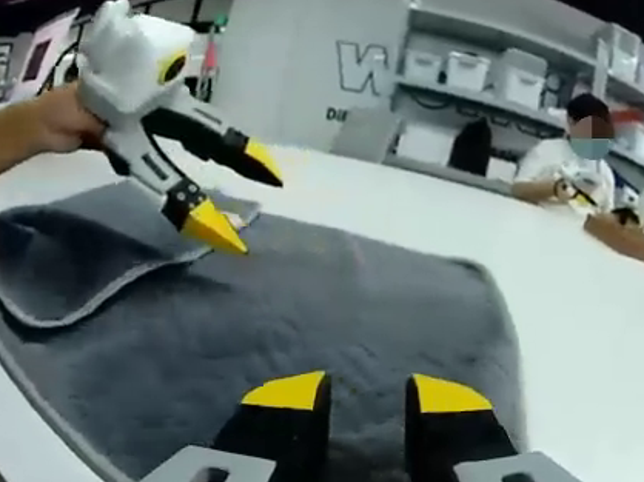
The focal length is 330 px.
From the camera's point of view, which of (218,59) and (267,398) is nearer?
(267,398)

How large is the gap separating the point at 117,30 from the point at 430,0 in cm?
291.3

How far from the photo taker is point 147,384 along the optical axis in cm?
13.6

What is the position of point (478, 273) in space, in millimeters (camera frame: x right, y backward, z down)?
(175, -336, 38)

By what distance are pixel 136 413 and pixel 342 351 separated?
0.125 m

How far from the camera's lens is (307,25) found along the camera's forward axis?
2.366 meters

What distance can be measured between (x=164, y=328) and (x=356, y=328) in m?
0.127

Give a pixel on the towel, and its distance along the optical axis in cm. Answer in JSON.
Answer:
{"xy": [338, 307], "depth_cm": 24.0}

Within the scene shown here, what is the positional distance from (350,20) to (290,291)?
2.789m

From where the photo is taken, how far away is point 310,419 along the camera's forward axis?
0.077 m

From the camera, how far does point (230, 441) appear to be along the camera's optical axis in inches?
2.61

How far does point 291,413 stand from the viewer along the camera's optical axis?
0.263ft

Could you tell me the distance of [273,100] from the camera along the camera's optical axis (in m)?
2.651

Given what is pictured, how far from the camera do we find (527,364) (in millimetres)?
192

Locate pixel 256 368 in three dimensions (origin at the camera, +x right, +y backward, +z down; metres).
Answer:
(-0.037, -0.167, 0.070)

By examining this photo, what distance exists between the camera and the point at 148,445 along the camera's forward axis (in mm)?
104

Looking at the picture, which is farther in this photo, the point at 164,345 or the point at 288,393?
the point at 164,345

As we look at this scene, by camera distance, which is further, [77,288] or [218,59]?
[218,59]
